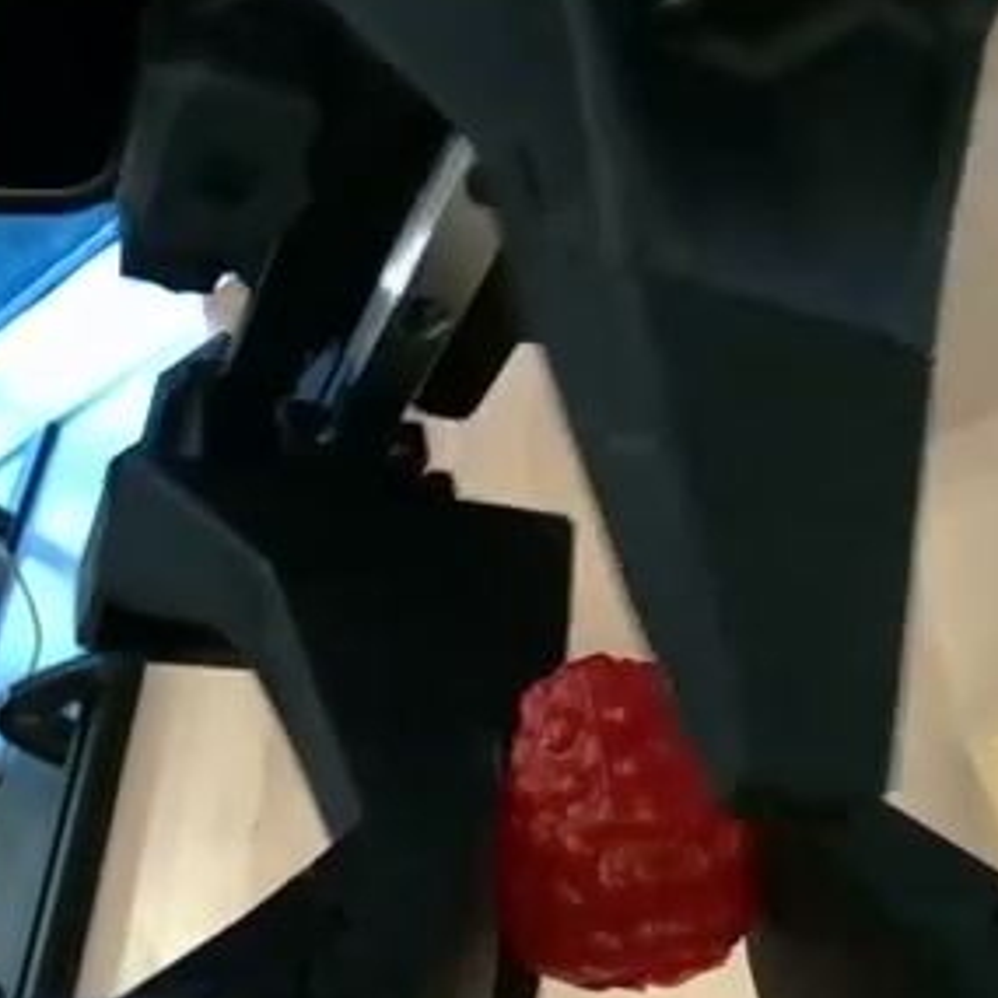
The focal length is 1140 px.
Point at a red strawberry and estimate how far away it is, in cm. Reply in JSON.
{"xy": [625, 856], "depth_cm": 9.0}
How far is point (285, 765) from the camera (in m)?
0.47
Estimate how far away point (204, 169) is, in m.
0.14
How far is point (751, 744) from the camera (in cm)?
6.9
